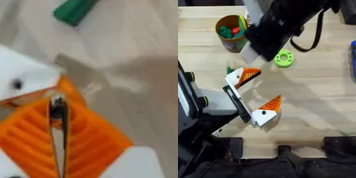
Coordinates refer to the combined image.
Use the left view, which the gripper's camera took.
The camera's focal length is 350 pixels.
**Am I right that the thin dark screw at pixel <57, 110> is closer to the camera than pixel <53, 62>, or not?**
Yes

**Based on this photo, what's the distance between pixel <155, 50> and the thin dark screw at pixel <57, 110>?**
0.242m

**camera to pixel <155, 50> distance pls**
0.407m

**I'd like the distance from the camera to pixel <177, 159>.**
0.413m

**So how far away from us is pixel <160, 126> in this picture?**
0.412m

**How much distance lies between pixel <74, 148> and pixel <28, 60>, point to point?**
0.096m

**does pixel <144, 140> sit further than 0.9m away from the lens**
No

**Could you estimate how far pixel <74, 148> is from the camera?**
0.168m

